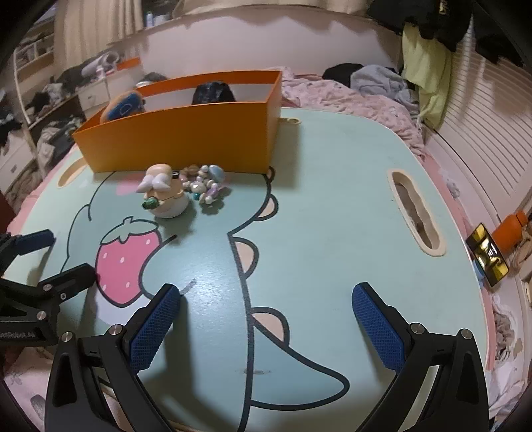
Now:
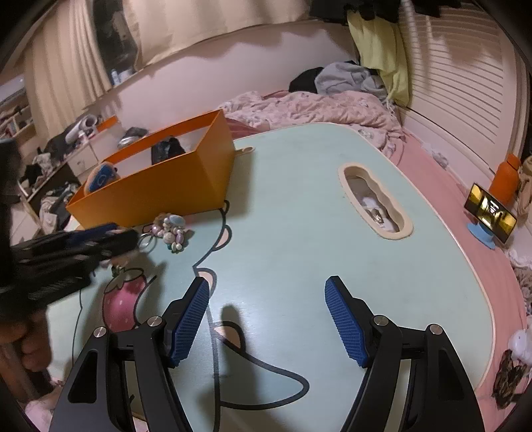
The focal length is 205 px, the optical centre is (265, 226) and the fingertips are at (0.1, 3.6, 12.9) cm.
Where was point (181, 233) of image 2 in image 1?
[216, 188]
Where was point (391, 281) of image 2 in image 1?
[427, 294]
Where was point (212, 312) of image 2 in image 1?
[251, 295]
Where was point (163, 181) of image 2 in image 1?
[207, 126]
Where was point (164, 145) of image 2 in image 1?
[216, 87]
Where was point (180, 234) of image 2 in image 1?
[215, 189]
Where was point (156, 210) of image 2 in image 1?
[186, 157]
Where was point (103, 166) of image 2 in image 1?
[130, 95]
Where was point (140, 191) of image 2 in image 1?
[172, 130]
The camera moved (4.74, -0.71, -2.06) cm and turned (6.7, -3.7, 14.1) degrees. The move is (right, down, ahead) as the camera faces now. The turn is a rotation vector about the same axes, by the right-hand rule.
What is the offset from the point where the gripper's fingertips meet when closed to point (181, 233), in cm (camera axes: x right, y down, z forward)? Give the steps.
In image 1: (216, 188)
Lens distortion: too large to triangulate
Depth ≈ 18.1 cm
Right of the camera ≈ -7.9 cm
Down from the camera ≈ 0.7 cm
Offset = (right, down, depth) - fingertips = (-7.9, 0.7, 18.1) - (0.1, 3.6, 12.9) = (-8.0, -2.9, 5.2) cm
Between the fingers? no
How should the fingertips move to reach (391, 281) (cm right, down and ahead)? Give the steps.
In image 1: (427, 294)
Lens distortion: too large to triangulate
Depth ≈ 11.5 cm
Right of the camera ≈ 8.4 cm
Down from the camera ≈ 3.7 cm
Offset = (right, down, depth) - fingertips = (8.4, 3.7, 11.5) - (0.1, 3.6, 12.9) = (8.3, 0.1, -1.4) cm
Between the fingers? no
